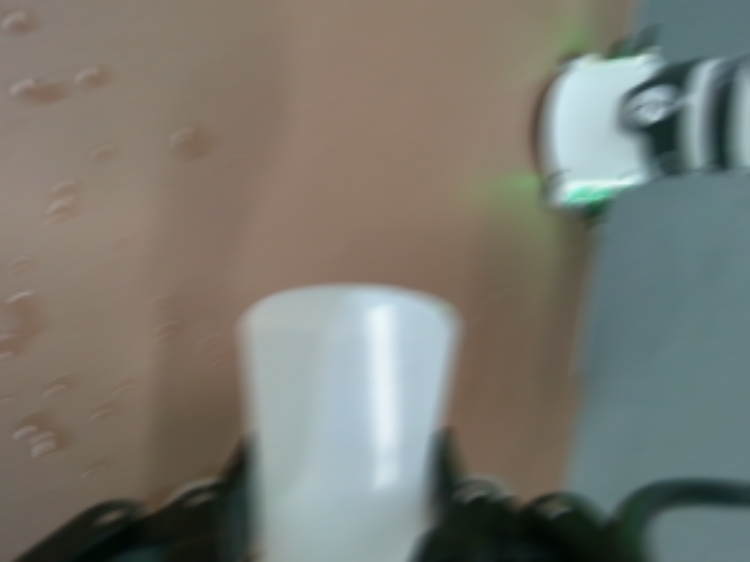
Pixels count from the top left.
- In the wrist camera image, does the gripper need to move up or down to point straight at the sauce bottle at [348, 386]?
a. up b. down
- a
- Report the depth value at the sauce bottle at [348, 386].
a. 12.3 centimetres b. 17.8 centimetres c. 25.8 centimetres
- a
